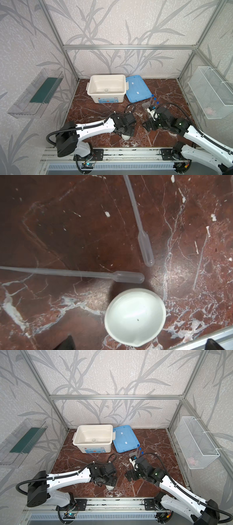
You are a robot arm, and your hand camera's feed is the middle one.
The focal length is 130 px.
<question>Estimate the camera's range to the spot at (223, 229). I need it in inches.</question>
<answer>5.6 inches, roughly.</answer>
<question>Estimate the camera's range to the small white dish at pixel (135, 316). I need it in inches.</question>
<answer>6.3 inches, roughly.</answer>
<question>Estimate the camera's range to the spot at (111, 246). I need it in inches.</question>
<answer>5.8 inches, roughly.</answer>
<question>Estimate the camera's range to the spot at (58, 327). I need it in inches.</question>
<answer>6.6 inches, roughly.</answer>
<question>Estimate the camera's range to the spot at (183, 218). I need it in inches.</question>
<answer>5.5 inches, roughly.</answer>
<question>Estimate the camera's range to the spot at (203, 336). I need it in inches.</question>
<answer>6.8 inches, roughly.</answer>
